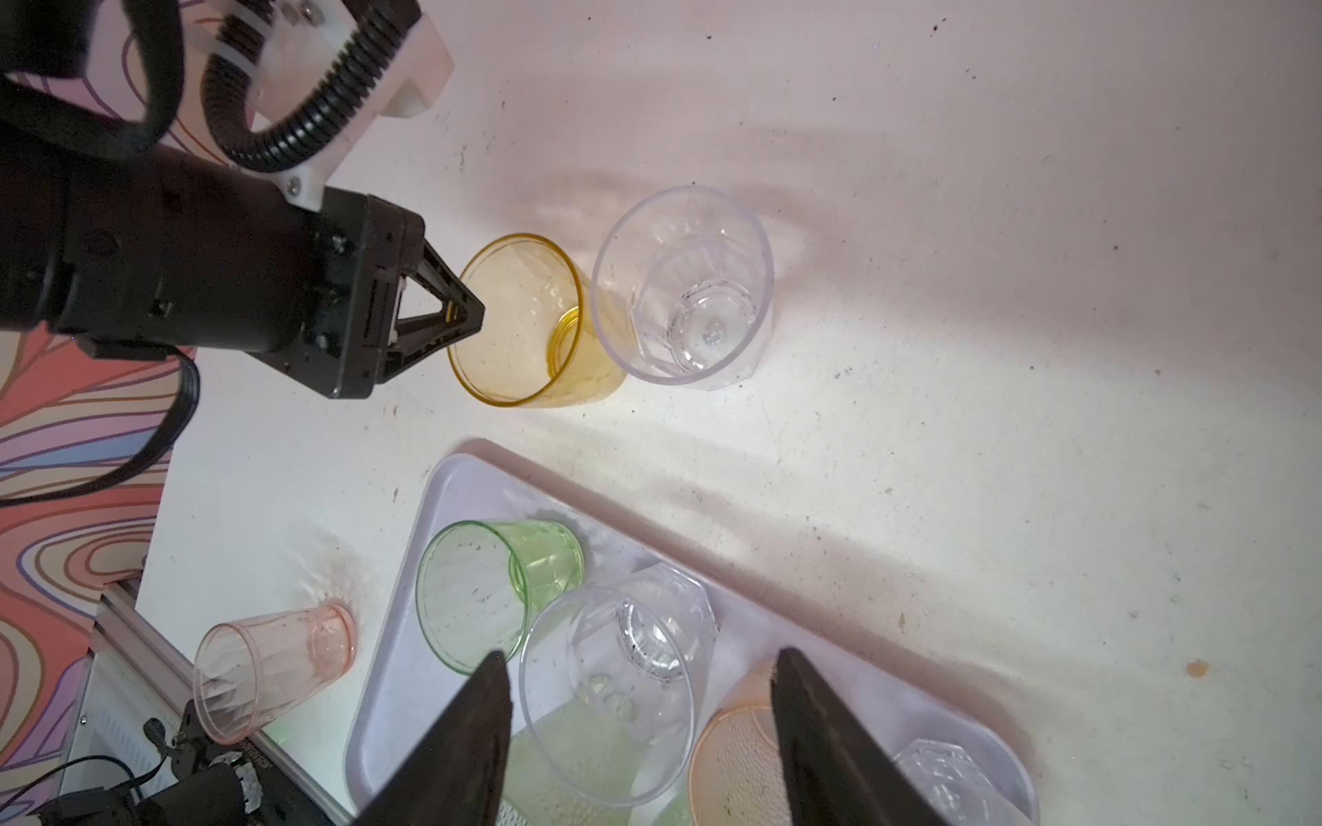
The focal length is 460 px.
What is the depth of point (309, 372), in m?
0.180
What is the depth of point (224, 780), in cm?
38.9
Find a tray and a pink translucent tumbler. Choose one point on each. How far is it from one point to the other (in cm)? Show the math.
Tray: pixel (410, 690), depth ≈ 34.7 cm
Pink translucent tumbler: pixel (264, 661), depth ≈ 32.4 cm
Gap in the image plane ≈ 9.7 cm
Depth gap = 34.7 − 32.4 = 2.3 cm
Distance = √(gap in the image plane² + depth gap²) = √(9.7² + 2.3²) = 10.0 cm
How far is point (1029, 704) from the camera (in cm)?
21.9
